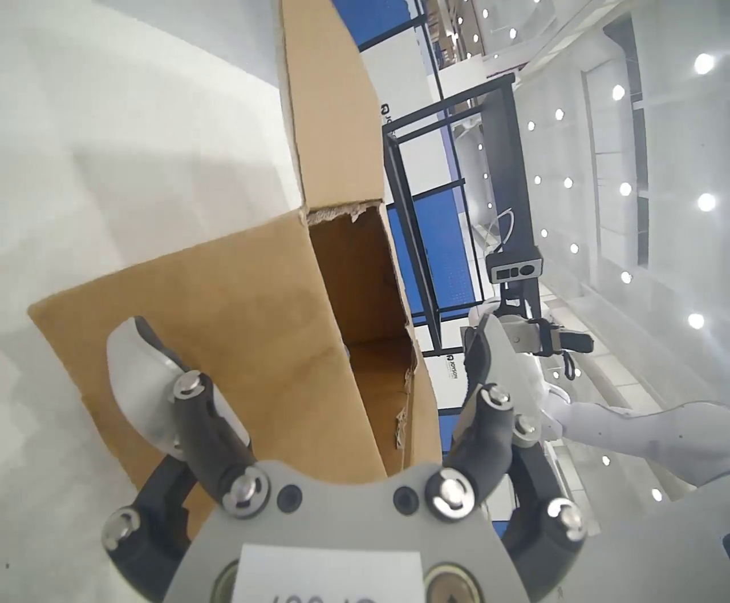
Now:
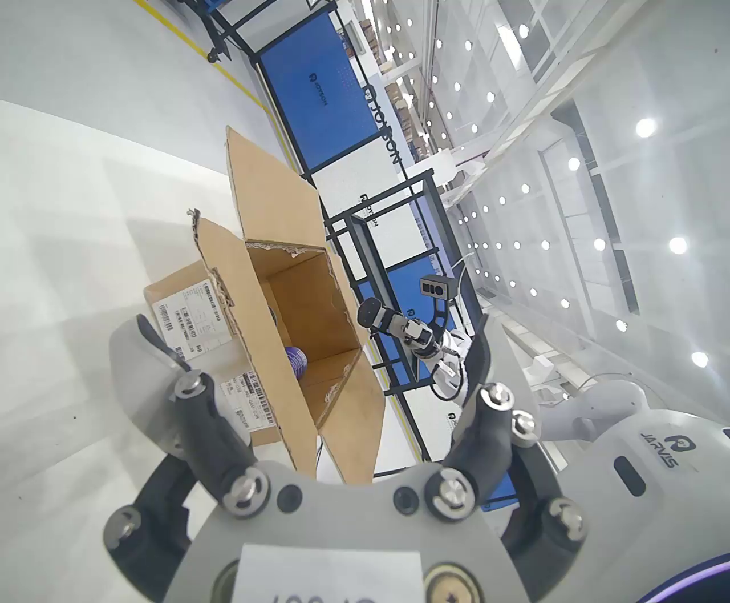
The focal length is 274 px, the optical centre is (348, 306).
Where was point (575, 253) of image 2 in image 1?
[598, 196]
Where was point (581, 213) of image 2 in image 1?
[613, 151]
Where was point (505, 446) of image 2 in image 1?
on the gripper
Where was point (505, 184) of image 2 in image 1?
[538, 106]
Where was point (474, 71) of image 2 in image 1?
out of view
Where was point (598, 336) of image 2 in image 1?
[600, 285]
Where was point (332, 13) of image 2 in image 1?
out of view
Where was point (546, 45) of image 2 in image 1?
out of view
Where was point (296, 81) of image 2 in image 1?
out of view
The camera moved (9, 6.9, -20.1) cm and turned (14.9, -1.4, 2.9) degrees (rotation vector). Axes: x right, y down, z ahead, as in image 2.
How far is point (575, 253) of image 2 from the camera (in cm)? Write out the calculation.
In image 1: (598, 196)
Lens distortion: too large to triangulate
Depth: about 453.2 cm
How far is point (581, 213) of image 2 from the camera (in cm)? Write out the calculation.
In image 1: (613, 151)
Lens distortion: too large to triangulate
Depth: about 420.0 cm
